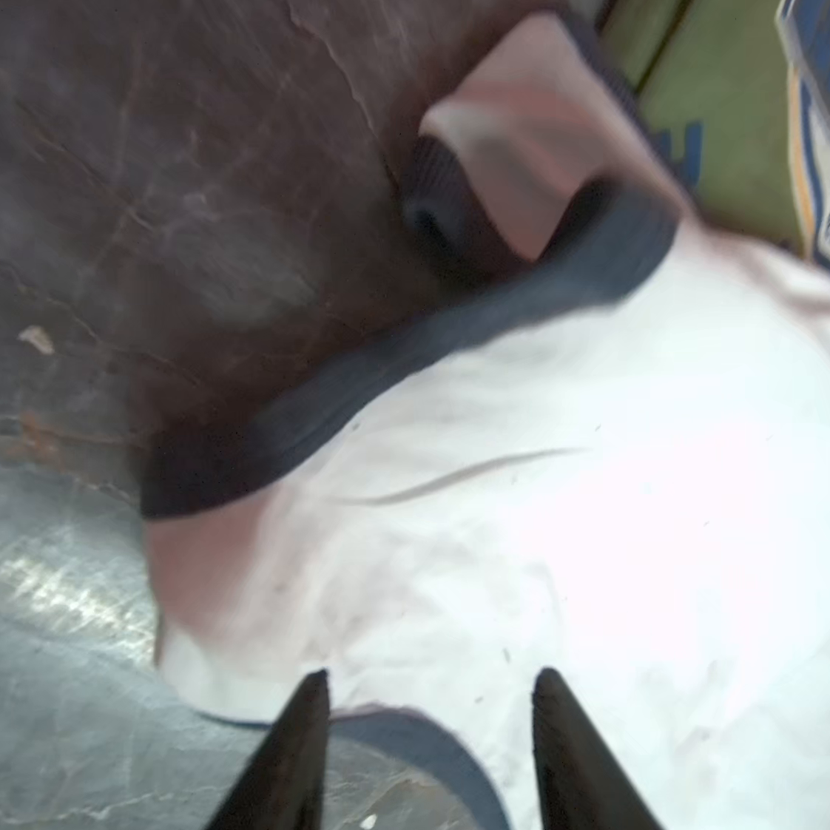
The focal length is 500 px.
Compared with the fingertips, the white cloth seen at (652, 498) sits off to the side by 82 millimeters right.
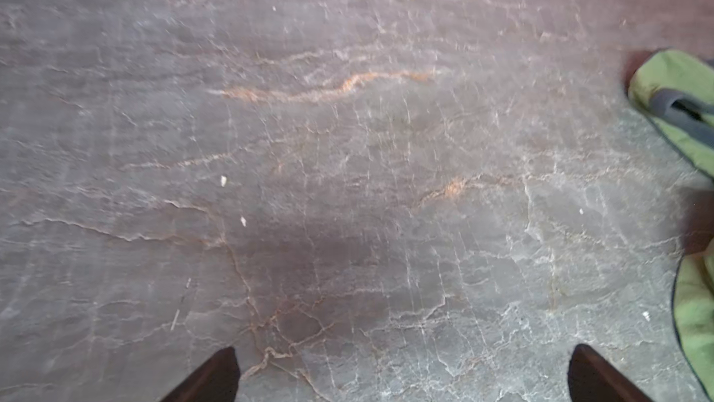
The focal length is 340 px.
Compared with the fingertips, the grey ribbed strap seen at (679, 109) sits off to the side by 275 millimeters right.
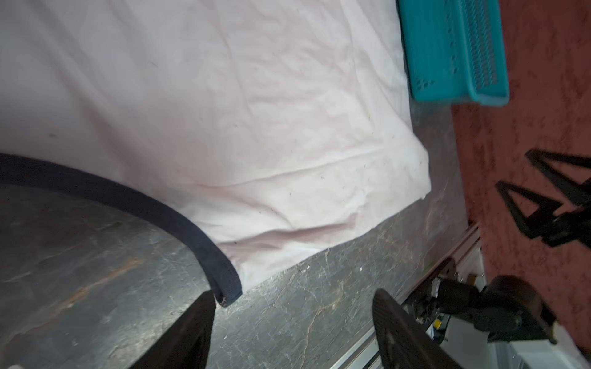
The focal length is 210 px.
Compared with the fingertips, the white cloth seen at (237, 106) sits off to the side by 57 millimeters left.
